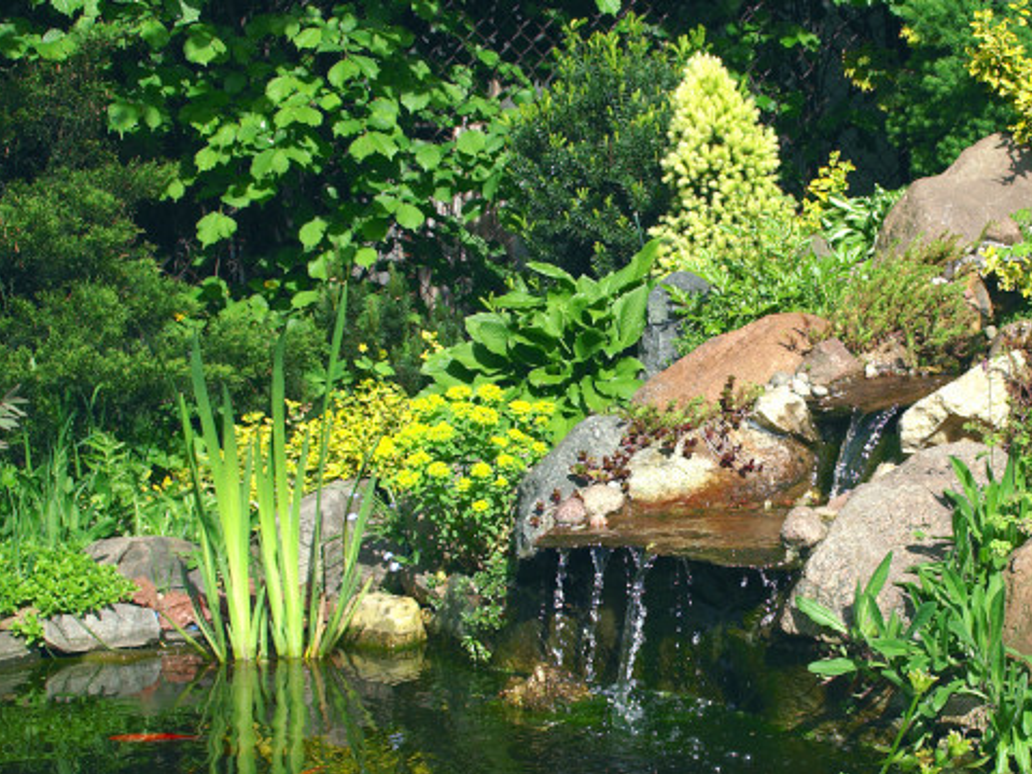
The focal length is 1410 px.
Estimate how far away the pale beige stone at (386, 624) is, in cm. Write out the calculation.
Edges: (345, 634), (427, 634)
Actual size ≈ 41.1 cm
Size in pixels = 427 - 345 = 82 px
Distance = focal length × actual size / size in pixels = 1410 × 41.1 / 82 = 706.7 cm
